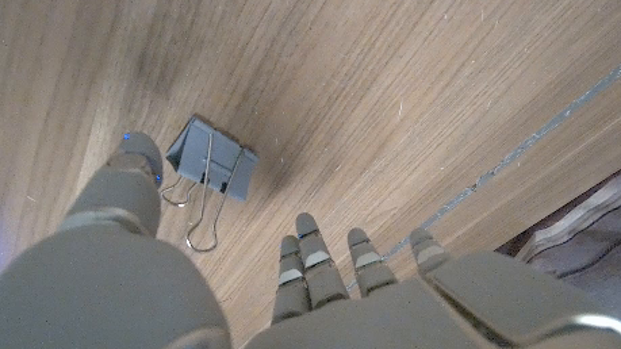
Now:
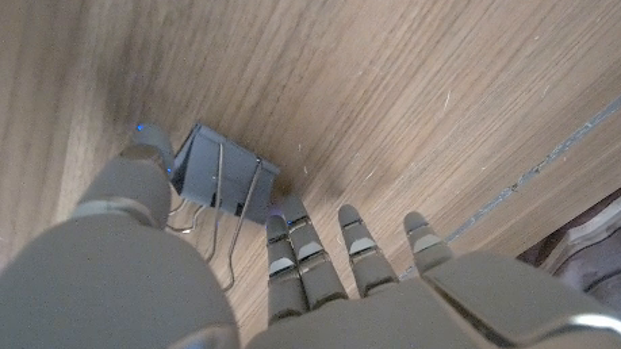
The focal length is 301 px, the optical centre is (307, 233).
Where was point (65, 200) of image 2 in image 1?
[85, 172]
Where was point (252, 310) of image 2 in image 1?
[239, 285]
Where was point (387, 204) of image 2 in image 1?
[356, 195]
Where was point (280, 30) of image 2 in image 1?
[257, 50]
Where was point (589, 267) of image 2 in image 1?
[549, 265]
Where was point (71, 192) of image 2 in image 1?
[90, 166]
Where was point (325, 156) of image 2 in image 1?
[298, 149]
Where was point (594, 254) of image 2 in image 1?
[555, 255]
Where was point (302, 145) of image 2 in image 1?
[278, 139]
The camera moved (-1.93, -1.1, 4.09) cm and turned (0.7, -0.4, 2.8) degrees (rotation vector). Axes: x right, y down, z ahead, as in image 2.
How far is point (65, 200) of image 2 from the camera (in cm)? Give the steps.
Same point in image 1: (85, 172)
Lens distortion: small
Without the rotation = (85, 172) rotated by (-0.7, 0.4, -2.8) degrees = (86, 187)
Parallax in x = 86 - 65 = 21 px
Pixels from centre = 86 - 307 = -221 px
Depth = (focal length * move right - pixels from centre * move ahead) / parallax = (301 * (-1.93) - (-221) * 4.09) / 21 = (-580.93 - (-903.89)) / 21 = 322.96 / 21 = 15.4 cm
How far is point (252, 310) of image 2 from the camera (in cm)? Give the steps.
Same point in image 1: (239, 285)
Lens distortion: small, but non-square pixels can throw off triangulation
Estimated depth ≈ 31.7 cm
